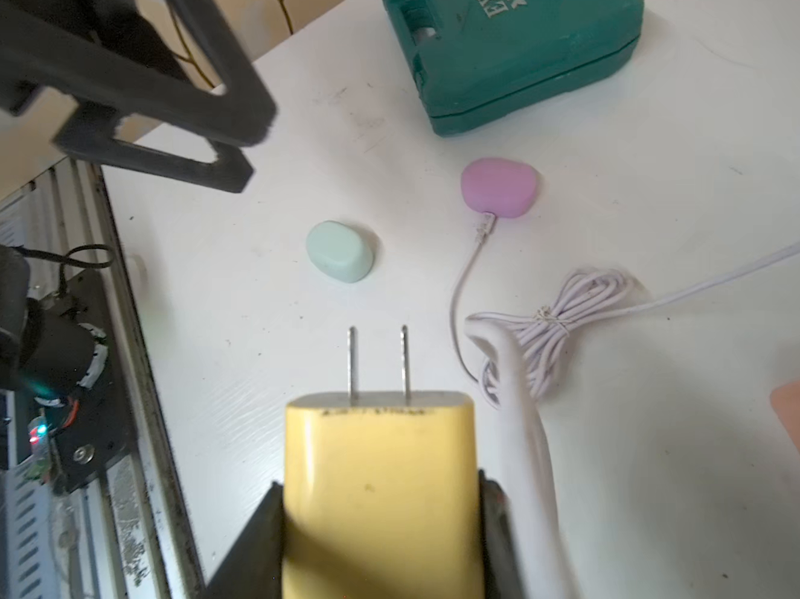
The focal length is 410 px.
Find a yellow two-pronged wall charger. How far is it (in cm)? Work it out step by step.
Location: (377, 550)
Opposite edges: (284, 488), (479, 488)
Span in the image = 479 - 284 = 195 px
True span ≈ 4.2 cm
Depth = focal length · true span / span in the image = 410 · 4.2 / 195 = 8.8 cm
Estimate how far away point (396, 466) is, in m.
0.085
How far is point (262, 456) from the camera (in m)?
0.297
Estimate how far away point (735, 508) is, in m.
0.217
